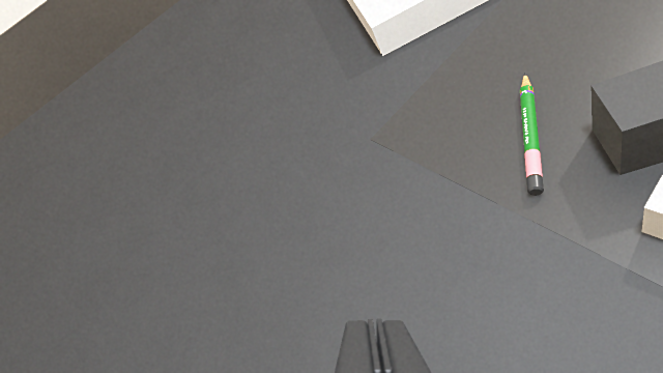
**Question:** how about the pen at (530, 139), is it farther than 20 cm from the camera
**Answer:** yes

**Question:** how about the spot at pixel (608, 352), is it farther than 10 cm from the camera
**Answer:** yes

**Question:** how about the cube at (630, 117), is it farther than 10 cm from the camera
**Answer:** yes

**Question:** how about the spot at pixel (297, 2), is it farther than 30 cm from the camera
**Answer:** yes

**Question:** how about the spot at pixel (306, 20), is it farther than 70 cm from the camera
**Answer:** no

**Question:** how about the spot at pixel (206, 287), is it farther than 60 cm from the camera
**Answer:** no

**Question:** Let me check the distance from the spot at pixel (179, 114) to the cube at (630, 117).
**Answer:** 37.3 cm

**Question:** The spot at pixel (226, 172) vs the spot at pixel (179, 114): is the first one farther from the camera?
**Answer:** no

